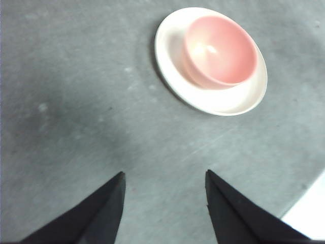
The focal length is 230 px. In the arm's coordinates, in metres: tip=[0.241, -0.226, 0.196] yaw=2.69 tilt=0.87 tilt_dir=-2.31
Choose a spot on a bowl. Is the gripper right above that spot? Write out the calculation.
Bowl: at (219, 51)
Where the gripper would land: (121, 210)
Offset right in the image ≈ 0.146 m
Offset up in the image ≈ 0.265 m
Image right, in the arm's axes = (cos(yaw), sin(yaw)) = (cos(2.69), sin(2.69)) = (-0.900, 0.436)
Image up, in the arm's axes = (-sin(yaw), cos(yaw)) = (-0.436, -0.900)
Move = offset right × image right + offset up × image up = 0.146 × (-0.900, 0.436) + 0.265 × (-0.436, -0.900) = (-0.247, -0.175) m
New position = tip + move = (0.241, -0.226) + (-0.247, -0.175) = (-0.006, -0.401) m
Length of the move = √((-0.247)² + (-0.175)²) = 0.303 m
Lined up (within 0.02 m)? 0.303 ≥ 0.02, so no
